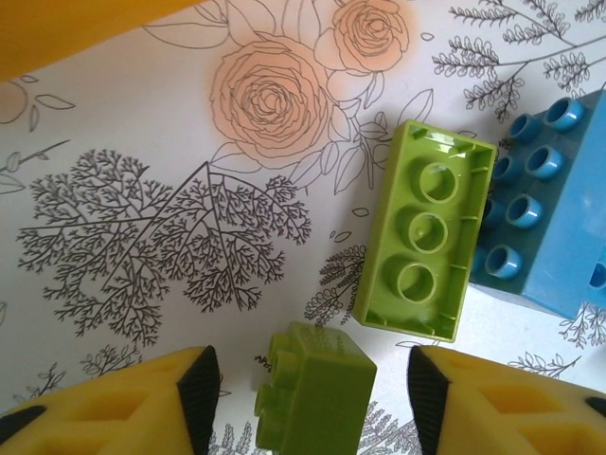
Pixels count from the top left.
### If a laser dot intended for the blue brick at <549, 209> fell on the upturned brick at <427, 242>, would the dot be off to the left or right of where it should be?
left

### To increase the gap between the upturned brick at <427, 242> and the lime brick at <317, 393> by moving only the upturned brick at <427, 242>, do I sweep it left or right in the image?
right

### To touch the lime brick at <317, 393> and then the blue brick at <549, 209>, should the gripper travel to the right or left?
right

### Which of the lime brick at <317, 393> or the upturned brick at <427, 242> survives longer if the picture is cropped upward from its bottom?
the upturned brick

